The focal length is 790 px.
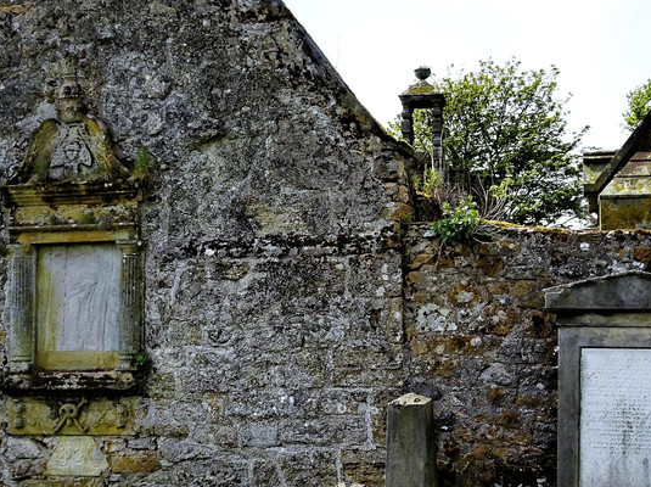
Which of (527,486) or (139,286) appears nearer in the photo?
(527,486)

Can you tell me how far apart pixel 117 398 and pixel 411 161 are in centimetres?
332

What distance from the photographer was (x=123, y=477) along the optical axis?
7114 millimetres

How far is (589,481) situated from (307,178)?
3.41 metres

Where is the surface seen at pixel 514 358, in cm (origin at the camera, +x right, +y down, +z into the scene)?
(153, 94, 628)

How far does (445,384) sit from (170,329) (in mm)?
2473

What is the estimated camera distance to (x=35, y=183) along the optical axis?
7.58 m

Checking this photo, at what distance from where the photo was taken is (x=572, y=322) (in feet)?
18.9

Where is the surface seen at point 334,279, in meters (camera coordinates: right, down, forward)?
(0.08, 0.31, 6.79)

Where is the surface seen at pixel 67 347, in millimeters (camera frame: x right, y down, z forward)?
(-2309, 957, 7474)

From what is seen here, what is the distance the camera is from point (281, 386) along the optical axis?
6822mm

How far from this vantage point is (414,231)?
667cm

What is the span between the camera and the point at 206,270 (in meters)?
7.11

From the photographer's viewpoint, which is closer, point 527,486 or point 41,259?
point 527,486

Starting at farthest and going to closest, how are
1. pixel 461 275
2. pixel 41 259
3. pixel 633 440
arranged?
pixel 41 259 > pixel 461 275 > pixel 633 440

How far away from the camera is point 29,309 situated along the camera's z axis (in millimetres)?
7538

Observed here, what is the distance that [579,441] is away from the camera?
560cm

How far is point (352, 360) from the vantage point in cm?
668

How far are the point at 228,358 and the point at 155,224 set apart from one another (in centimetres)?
138

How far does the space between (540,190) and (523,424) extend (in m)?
21.1

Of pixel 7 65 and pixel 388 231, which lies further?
pixel 7 65

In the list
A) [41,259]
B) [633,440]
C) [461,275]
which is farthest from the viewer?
[41,259]

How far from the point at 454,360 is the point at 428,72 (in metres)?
13.6
